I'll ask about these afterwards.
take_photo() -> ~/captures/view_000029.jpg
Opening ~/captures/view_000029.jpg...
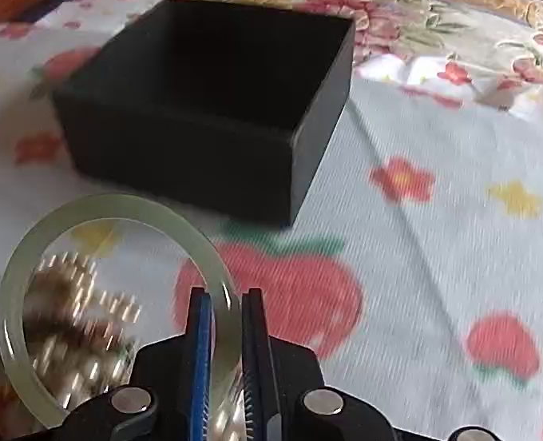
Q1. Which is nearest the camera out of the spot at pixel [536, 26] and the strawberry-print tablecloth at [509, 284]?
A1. the strawberry-print tablecloth at [509, 284]

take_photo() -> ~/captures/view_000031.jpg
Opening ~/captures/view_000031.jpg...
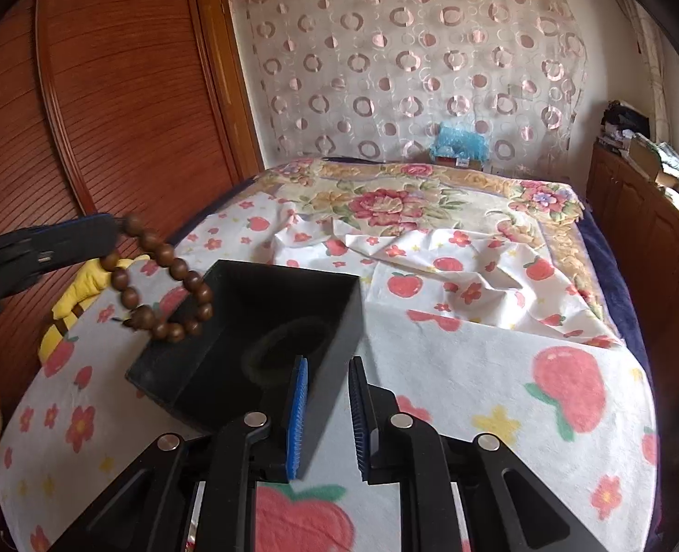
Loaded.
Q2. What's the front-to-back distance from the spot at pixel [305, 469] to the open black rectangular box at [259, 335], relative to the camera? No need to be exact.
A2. 8 cm

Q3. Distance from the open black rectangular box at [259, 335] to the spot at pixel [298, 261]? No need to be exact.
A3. 50 cm

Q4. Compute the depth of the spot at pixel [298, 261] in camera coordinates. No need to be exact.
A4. 71 cm

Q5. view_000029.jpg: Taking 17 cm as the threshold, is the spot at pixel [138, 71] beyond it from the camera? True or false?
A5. true

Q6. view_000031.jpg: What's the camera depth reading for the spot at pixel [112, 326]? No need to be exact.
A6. 27 cm

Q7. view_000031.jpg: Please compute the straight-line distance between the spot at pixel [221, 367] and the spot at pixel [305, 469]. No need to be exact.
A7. 11 cm

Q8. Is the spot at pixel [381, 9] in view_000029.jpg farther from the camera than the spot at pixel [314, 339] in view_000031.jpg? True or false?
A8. true

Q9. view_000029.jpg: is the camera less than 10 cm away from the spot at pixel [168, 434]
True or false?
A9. true

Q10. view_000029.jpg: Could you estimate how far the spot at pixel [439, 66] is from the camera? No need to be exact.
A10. 86 cm

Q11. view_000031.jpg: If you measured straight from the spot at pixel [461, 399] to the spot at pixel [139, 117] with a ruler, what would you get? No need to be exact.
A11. 113 cm

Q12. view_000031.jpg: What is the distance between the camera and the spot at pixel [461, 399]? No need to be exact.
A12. 17 cm

